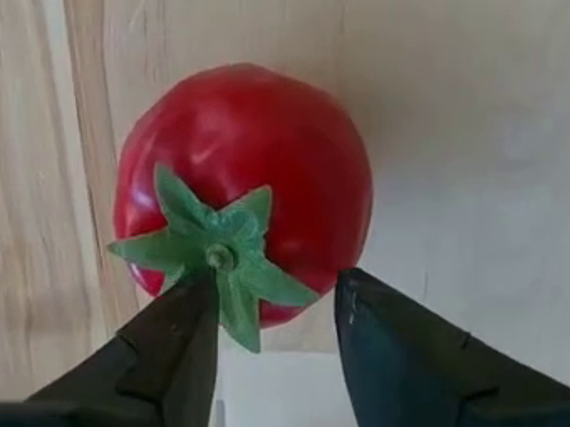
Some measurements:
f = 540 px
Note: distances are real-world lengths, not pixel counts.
The segment joining point (317,355) and point (12,409) has a length of 16.5 centimeters.
Point (138,77) and point (272,225) differ in depth, and the closer of them is point (272,225).
The distance between the lens and point (12,409) is 3.4 centimeters.
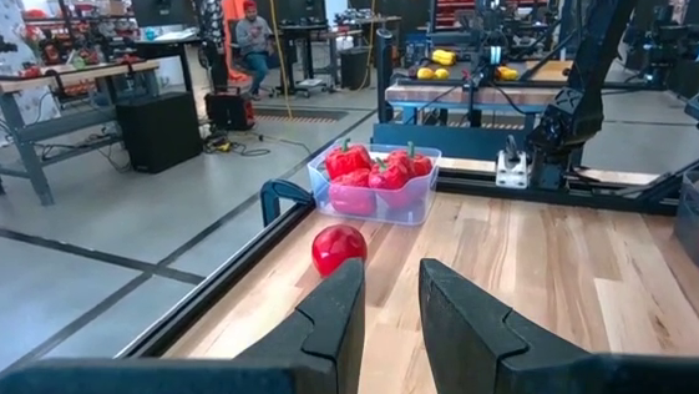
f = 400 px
The segment joining point (97,274) and point (356,89) has a length of 469.8 centimeters.
Point (153,307) and point (358,181) differ in depth, and the closer of them is point (358,181).
The distance between the lens and point (97,274) is 205.7 centimeters.
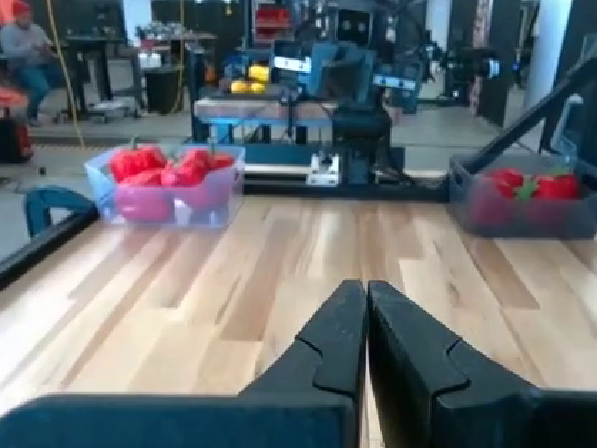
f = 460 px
The segment joining point (191,301) and point (529,22) has a length of 455.5 centimeters.
Point (525,9) and point (191,301) differ in depth, and the closer of them is point (191,301).
The distance between the lens and point (338,266) is 52.8 centimeters.
